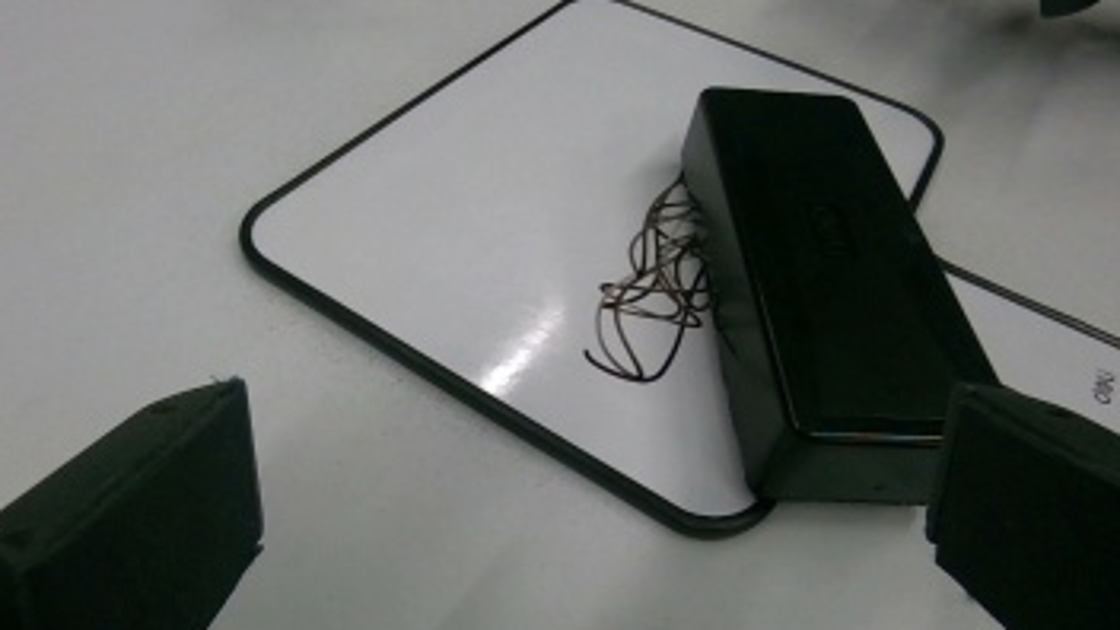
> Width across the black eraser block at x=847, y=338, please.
52 mm
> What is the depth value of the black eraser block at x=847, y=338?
146 mm
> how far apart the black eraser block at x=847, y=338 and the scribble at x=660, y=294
58 mm
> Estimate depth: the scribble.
193 mm
